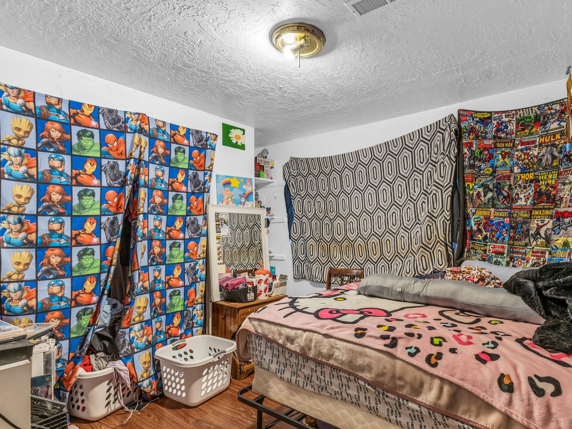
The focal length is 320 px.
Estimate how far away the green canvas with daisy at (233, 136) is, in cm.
335.5
